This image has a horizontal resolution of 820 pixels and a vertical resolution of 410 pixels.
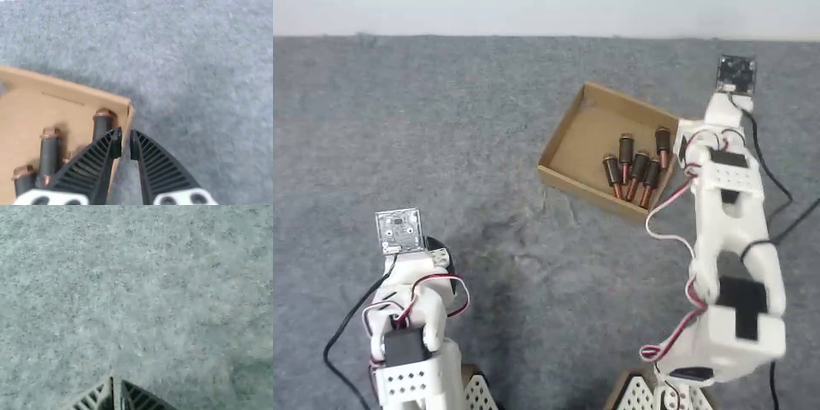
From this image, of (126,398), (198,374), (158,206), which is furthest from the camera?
(158,206)

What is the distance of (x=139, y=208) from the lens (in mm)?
244

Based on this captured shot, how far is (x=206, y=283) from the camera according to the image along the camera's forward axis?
207 millimetres

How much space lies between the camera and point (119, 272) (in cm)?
21.7

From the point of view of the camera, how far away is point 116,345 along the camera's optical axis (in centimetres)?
19.1

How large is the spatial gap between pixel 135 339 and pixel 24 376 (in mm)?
68

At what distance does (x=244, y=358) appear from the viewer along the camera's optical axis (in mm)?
181

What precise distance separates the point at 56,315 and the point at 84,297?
0.070 ft

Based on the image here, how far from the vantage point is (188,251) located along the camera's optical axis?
221 millimetres

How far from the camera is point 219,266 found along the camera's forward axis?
213mm

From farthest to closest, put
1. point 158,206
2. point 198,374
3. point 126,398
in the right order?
1. point 158,206
2. point 198,374
3. point 126,398

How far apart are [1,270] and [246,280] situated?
16.3cm

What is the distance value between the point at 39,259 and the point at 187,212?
0.360 ft

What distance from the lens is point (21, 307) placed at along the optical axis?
8.28 inches

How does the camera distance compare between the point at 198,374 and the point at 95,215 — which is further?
the point at 95,215

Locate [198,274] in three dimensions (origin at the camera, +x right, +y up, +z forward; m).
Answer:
(0.040, 0.021, 0.211)

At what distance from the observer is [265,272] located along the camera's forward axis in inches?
8.21

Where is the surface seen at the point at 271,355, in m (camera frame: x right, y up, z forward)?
(0.077, -0.028, 0.181)

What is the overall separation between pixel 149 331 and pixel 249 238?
9.6cm

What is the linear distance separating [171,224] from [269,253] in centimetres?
7.0

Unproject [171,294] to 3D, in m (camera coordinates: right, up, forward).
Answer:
(0.022, 0.008, 0.205)

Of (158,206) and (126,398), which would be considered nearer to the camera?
(126,398)
